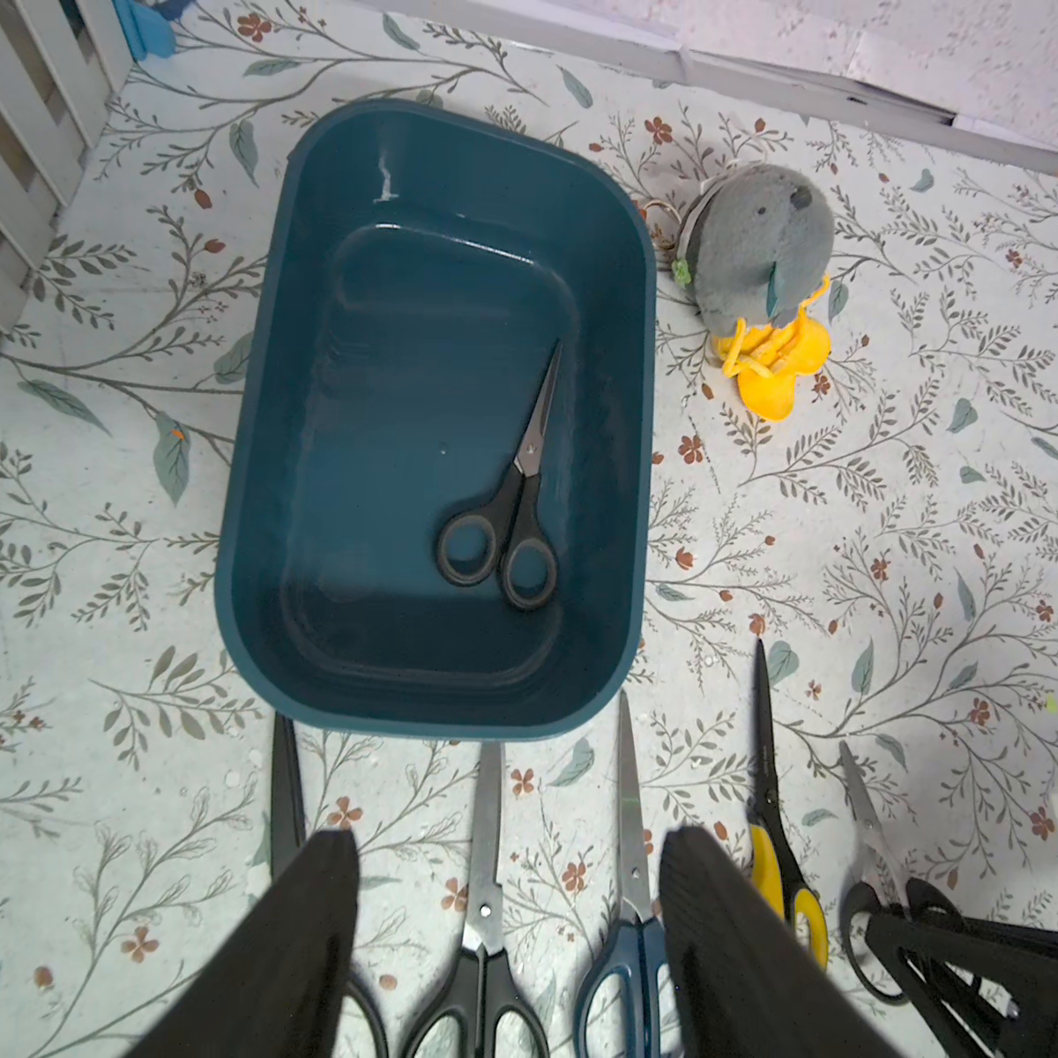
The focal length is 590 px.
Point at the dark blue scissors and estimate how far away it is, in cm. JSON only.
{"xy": [632, 957], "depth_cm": 27.7}
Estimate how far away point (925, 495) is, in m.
0.37
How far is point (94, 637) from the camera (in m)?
0.24
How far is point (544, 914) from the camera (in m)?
0.27
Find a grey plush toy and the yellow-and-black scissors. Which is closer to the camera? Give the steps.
Grey plush toy: at (756, 236), depth ≈ 29.3 cm
Yellow-and-black scissors: at (779, 879), depth ≈ 8.3 cm
Comparison: 8.3 < 29.3
Closer to the camera: yellow-and-black scissors
